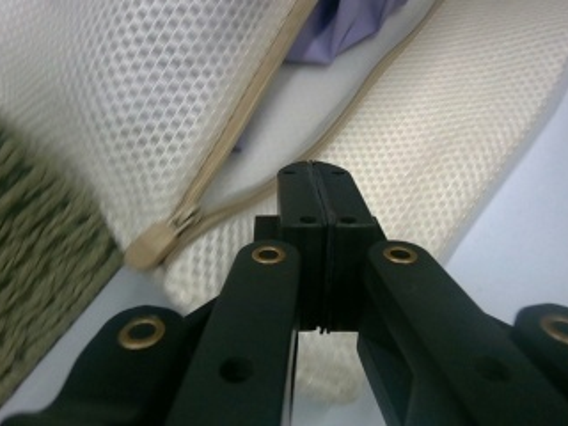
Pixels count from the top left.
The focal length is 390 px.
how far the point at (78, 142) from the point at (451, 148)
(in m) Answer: Around 0.148 m, point to point.
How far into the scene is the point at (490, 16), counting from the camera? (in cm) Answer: The camera is 20.3 cm from the point at (490, 16).
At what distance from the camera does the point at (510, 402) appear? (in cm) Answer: About 4.3 cm.
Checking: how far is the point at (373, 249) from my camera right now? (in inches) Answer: About 2.9 in.
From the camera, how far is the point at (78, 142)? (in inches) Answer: Close to 5.1 in.
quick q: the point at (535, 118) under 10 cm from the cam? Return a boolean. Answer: False
